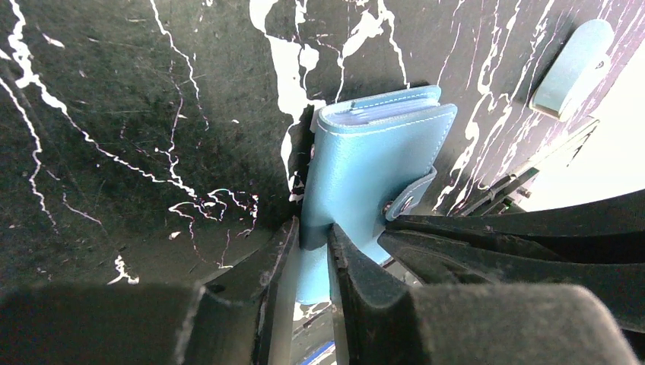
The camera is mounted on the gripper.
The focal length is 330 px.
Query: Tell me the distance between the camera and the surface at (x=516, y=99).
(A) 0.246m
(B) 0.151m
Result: (A)
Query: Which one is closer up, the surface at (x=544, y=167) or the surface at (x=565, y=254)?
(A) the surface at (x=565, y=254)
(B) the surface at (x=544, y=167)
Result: (A)
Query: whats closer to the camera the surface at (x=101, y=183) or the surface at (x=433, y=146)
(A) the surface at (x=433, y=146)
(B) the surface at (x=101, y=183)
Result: (B)
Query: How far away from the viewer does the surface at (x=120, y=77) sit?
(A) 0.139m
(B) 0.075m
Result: (B)
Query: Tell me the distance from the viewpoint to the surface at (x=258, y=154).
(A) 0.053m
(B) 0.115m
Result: (B)
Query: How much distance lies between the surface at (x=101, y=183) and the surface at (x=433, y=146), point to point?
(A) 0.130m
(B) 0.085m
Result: (A)
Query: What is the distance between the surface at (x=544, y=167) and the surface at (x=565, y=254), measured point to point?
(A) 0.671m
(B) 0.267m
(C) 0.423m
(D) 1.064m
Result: (C)
